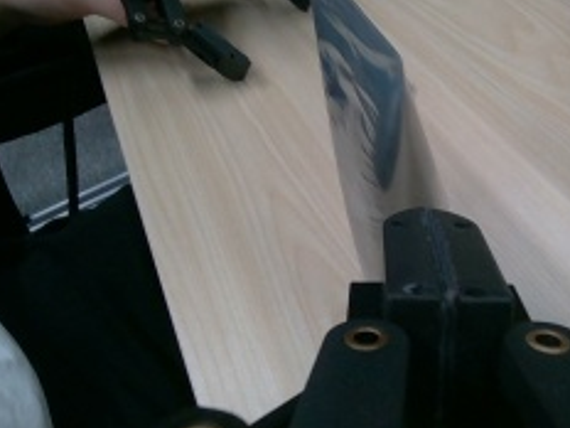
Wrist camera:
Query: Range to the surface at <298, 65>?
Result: 358 millimeters
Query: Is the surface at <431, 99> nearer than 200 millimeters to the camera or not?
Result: no
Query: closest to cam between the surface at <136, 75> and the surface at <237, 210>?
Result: the surface at <237, 210>
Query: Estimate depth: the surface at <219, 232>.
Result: 285 millimeters
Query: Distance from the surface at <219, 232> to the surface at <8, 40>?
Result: 251 millimeters
